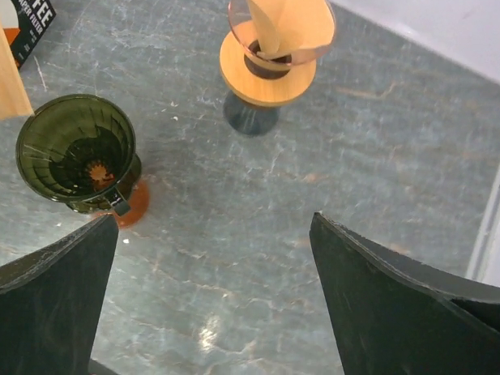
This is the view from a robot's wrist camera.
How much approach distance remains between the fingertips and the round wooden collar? 26.3 cm.
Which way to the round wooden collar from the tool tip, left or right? Right.
